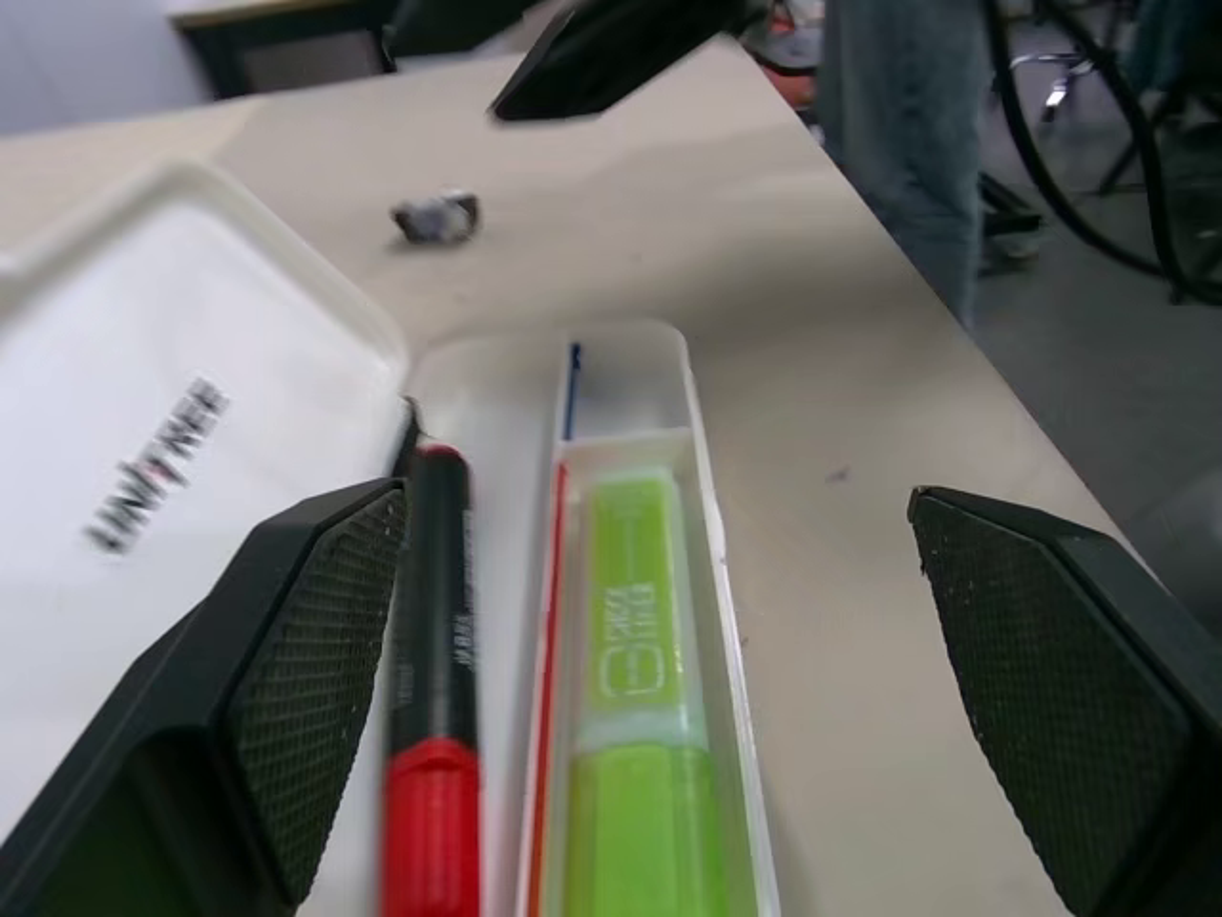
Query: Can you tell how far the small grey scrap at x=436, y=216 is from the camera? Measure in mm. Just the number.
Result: 341
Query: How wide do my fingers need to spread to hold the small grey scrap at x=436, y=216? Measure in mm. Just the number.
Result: 21
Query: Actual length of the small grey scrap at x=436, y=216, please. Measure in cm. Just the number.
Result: 3.8
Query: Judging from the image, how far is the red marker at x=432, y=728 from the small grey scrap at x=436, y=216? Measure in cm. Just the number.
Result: 25.7
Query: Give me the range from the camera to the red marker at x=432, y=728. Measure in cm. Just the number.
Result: 14.9
